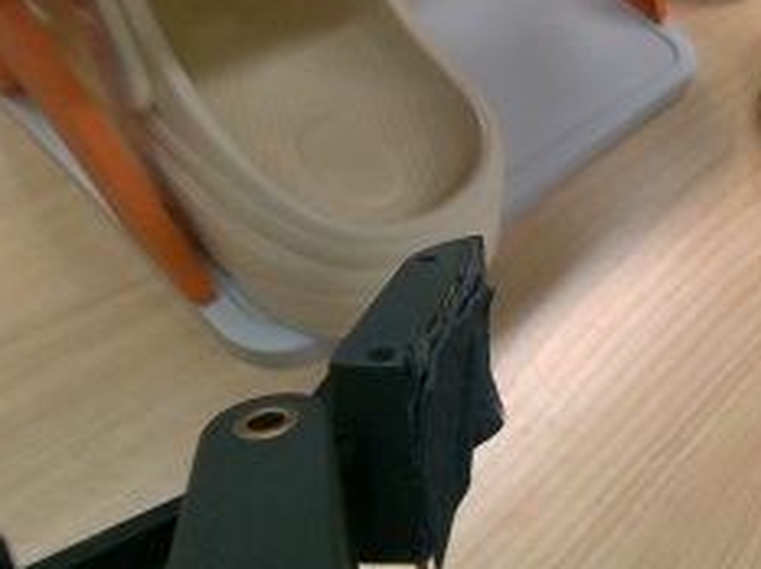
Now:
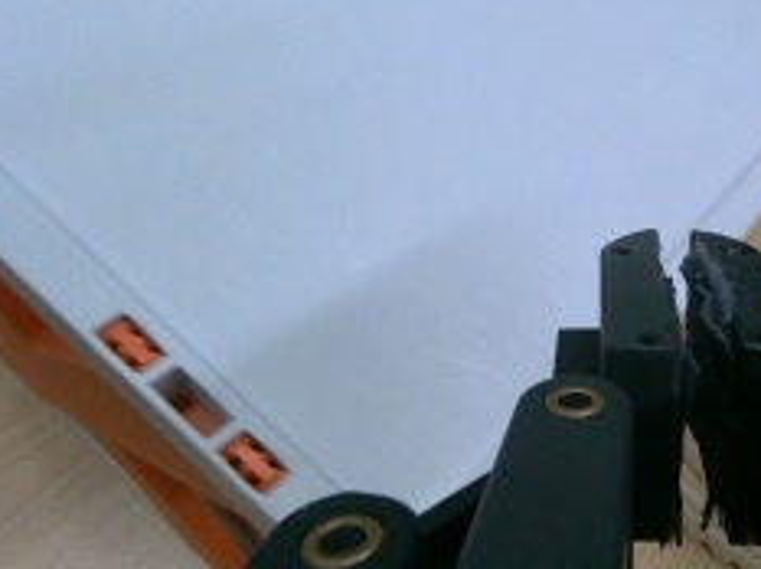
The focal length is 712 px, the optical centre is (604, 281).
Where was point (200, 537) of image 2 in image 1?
[109, 173]
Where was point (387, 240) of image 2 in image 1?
out of view
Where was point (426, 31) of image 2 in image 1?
out of view
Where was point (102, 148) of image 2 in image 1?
out of view
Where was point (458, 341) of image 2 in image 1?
out of view
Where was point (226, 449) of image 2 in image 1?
out of view
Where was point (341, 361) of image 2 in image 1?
out of view
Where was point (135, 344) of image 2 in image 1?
out of view
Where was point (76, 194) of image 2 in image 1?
out of view
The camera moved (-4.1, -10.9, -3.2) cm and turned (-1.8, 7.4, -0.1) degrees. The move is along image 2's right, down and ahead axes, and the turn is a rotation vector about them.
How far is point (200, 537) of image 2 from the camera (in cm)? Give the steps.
Match in image 1: (109, 173)
Lens distortion: small
Corrected for the turn = (109, 173) rotated by (1.8, -7.4, 0.1) degrees = (-45, 136)
Parallax in y = 136 - 537 = -401 px
Pixels from centre = 136 - 281 = -145 px
Depth = (focal length * move down - pixels from centre * move ahead) / parallax = (712 * (-10.9) - (-145) * (-3.2)) / (-401) = (-7760.8 - 464) / (-401) = -8224.8 / (-401) = 20.5 cm
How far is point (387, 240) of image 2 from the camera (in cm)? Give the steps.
Match in image 1: out of view, so can't triangulate
Depth by eye ≈ 13.5 cm
